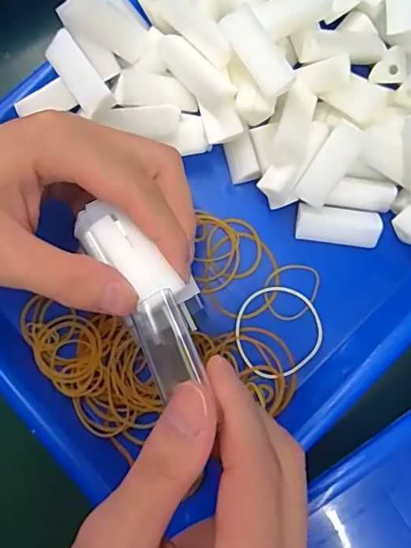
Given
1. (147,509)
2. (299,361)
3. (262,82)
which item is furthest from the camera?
(299,361)

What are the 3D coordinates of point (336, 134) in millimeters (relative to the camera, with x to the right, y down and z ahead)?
(67, -73, 252)

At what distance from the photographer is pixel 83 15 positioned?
25.2 centimetres

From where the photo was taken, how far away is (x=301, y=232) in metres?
0.28

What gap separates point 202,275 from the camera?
0.28 metres

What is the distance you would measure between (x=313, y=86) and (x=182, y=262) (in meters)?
0.13

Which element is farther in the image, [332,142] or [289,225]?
[289,225]

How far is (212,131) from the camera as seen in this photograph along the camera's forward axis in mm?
269

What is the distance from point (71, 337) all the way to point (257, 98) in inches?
6.43

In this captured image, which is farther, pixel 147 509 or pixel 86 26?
pixel 86 26

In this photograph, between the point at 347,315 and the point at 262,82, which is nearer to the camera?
the point at 262,82

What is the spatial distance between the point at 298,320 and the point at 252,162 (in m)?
0.09

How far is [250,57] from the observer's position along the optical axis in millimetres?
245

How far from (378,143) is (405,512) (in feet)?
0.64

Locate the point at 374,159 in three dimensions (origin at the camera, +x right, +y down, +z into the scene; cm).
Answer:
(8.8, -6.2, 25.7)

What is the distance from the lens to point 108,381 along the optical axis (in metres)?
0.28

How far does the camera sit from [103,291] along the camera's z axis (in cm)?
19.9

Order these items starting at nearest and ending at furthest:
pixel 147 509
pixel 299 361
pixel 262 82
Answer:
1. pixel 147 509
2. pixel 262 82
3. pixel 299 361

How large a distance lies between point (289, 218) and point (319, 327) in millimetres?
64

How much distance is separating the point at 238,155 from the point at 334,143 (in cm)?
5.4

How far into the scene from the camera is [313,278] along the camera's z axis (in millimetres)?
285

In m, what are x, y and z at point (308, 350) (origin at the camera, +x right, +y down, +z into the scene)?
(0.057, 0.040, 0.280)

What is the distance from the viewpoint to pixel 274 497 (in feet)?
0.54
